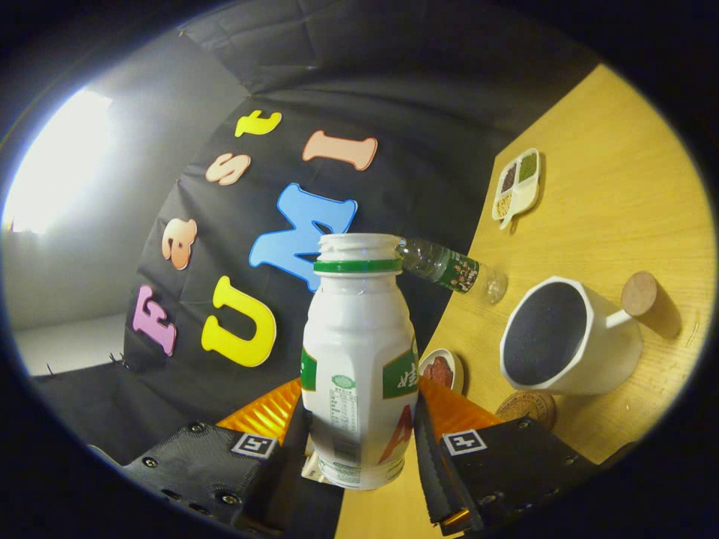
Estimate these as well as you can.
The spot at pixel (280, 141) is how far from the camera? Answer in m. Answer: approx. 0.874 metres
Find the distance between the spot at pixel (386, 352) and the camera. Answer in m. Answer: approx. 0.092 metres
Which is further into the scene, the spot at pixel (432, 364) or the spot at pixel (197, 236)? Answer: the spot at pixel (197, 236)
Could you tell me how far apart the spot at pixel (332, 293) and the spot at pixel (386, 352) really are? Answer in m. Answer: approx. 0.035 metres
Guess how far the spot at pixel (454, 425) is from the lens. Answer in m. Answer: approx. 0.075 metres
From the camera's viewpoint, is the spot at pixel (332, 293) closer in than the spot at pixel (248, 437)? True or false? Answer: false
